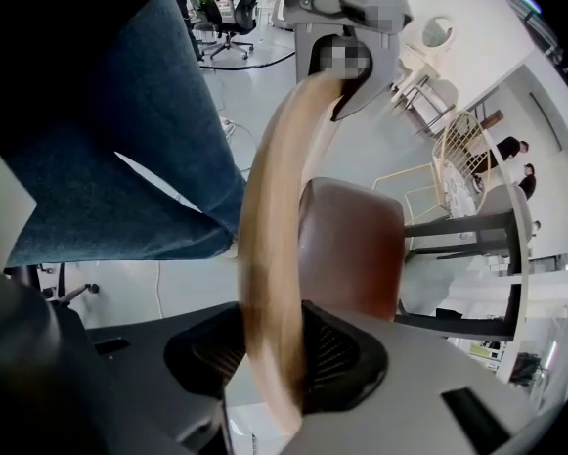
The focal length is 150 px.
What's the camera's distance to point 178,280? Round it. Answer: Looking through the camera, point 178,280 is about 56 centimeters away.
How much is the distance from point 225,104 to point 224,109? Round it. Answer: The actual distance between point 225,104 and point 224,109 is close to 6 centimeters.
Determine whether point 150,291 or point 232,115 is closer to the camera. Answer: Of point 150,291 and point 232,115, nearest the camera position is point 150,291.
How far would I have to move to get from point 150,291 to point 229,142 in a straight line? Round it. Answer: The segment joining point 150,291 and point 229,142 has a length of 93 centimeters.
